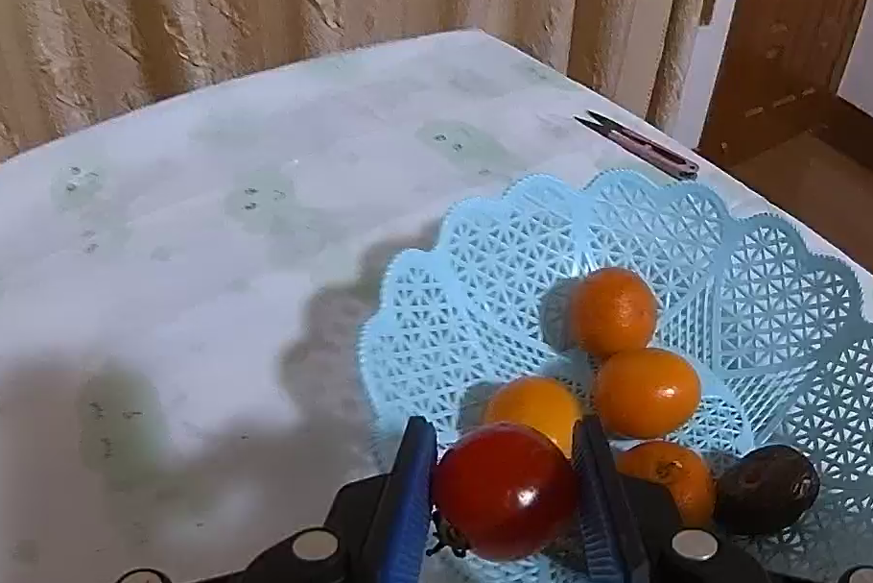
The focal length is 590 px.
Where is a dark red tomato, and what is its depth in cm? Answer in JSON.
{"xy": [507, 491], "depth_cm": 10.5}
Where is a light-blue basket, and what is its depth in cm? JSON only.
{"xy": [778, 339], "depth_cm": 25.1}
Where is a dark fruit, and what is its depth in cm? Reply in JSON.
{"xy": [767, 491], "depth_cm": 18.4}
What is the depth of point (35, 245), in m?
0.283
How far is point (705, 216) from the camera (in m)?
0.271
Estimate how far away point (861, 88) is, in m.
1.961
